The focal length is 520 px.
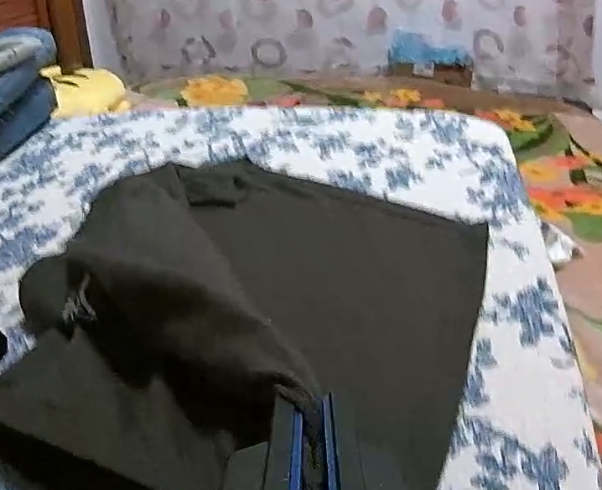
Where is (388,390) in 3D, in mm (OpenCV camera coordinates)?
(42, 69, 240)

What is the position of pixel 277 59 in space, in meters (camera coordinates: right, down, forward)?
(-0.108, -0.828, 2.234)

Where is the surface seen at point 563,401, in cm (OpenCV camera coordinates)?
(13.2, 7.7, 23.1)

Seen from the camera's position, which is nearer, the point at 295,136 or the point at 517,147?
the point at 295,136

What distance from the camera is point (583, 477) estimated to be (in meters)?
0.193

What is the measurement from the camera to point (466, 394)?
0.786 feet

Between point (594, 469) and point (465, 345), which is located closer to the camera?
point (594, 469)

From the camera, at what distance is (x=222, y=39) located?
87.57 inches

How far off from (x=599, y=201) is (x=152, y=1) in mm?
2070

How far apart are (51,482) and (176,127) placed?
422 millimetres

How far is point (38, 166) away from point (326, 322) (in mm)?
374

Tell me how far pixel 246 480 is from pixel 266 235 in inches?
10.63

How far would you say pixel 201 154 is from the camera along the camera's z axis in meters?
0.485

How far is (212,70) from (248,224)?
7.023ft

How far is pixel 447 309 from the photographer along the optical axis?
289 mm

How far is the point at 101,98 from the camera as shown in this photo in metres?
1.280

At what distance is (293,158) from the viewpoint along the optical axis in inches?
18.43

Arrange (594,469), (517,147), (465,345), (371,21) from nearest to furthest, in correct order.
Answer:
(594,469), (465,345), (517,147), (371,21)

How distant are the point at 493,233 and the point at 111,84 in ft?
4.159

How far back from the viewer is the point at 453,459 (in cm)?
21.0

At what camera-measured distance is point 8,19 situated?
1150 millimetres

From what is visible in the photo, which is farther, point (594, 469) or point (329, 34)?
point (329, 34)

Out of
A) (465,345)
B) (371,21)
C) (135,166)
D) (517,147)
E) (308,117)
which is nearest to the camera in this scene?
(465,345)
